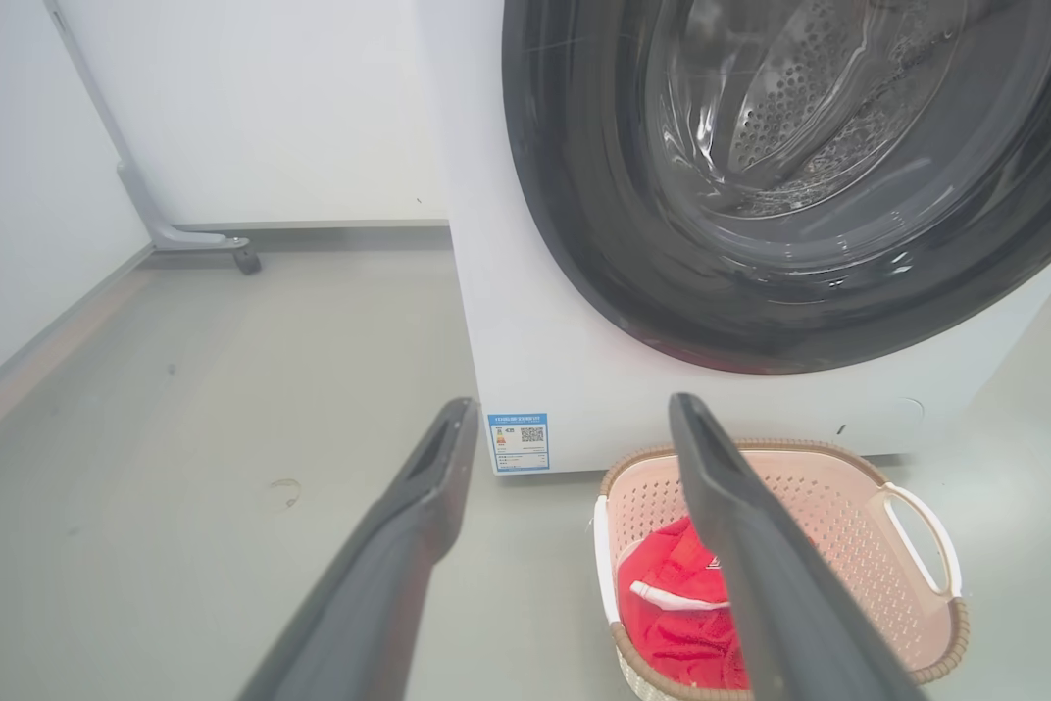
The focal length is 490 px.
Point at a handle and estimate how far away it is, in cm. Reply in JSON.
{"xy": [952, 591], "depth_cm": 39.9}
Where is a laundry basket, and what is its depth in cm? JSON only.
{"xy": [830, 486], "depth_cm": 53.6}
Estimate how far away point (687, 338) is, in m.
0.45
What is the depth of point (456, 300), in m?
1.00
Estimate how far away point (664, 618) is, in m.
0.49
